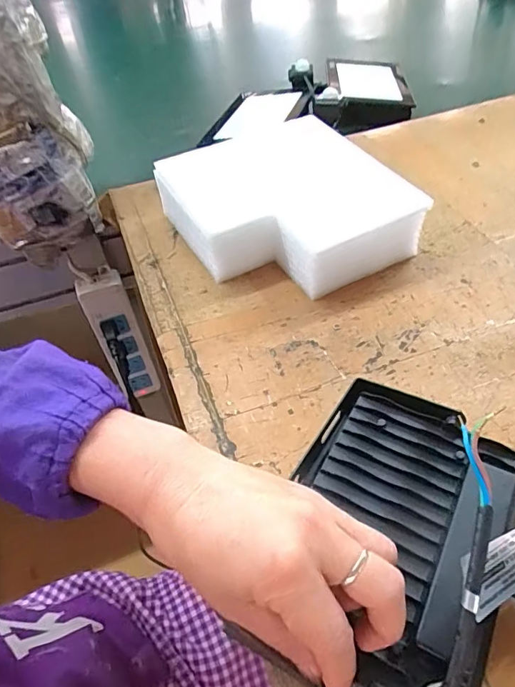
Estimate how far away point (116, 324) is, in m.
0.653
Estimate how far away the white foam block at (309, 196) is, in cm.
48.2
